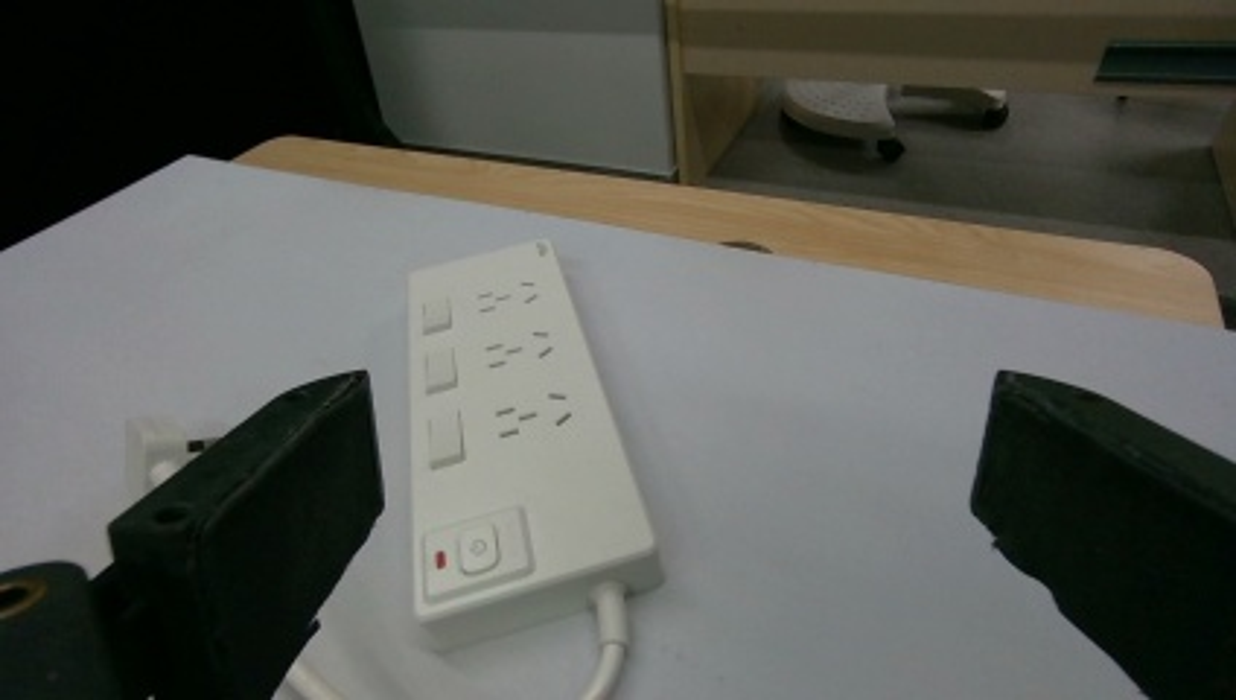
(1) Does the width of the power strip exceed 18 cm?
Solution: No
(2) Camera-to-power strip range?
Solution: About 26.1 cm
